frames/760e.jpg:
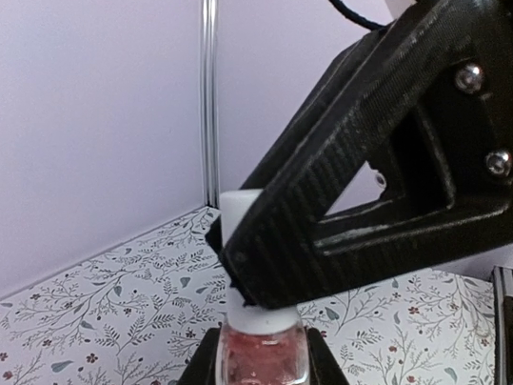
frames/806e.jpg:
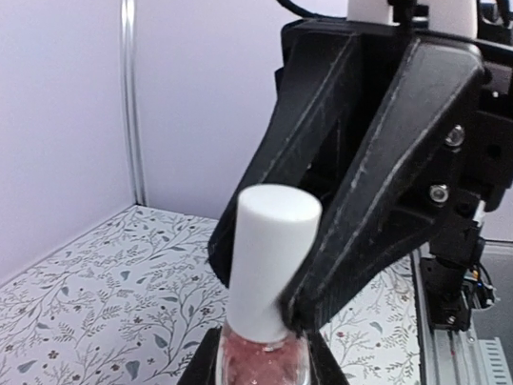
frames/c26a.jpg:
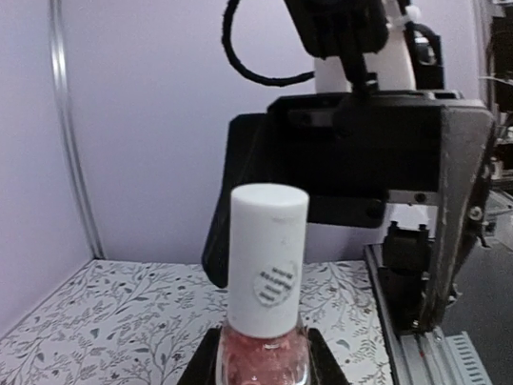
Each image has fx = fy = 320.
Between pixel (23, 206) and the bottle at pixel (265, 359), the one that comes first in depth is the bottle at pixel (265, 359).
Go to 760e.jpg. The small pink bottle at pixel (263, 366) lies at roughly 6.9 cm from the camera.
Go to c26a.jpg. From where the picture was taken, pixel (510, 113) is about 56.7 cm away.
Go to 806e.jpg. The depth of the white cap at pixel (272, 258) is 6.1 cm.
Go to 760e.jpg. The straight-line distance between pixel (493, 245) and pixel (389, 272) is 3.0 cm.
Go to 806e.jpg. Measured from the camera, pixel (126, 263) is 59.3 cm away.
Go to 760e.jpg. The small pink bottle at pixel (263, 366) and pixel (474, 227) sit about 5.9 cm from each other.
